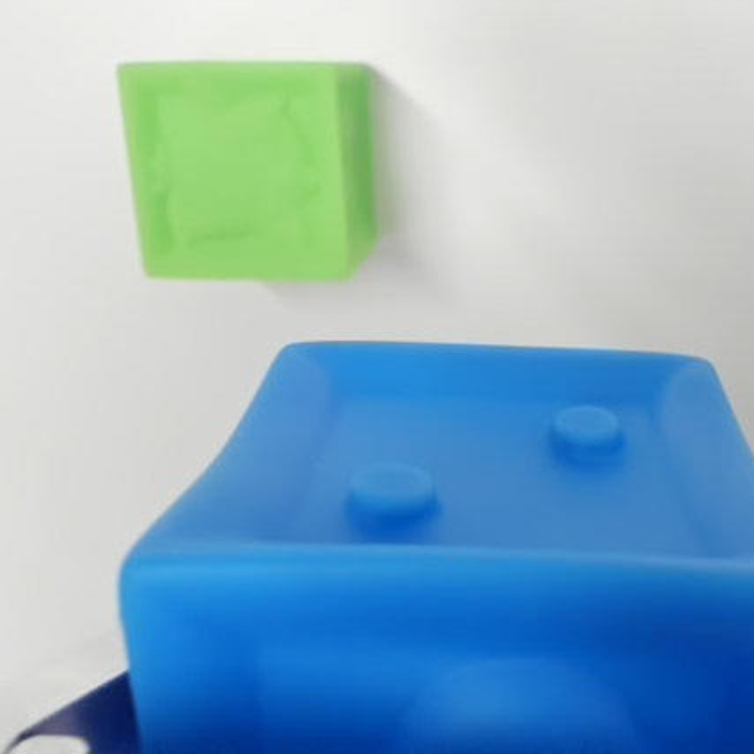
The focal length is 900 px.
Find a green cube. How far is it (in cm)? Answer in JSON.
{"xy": [249, 151], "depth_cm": 22.8}
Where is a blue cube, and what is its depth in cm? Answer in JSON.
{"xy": [646, 607], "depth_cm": 6.8}
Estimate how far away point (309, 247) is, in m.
0.23
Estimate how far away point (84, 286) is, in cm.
28.8
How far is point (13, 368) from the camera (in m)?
0.30
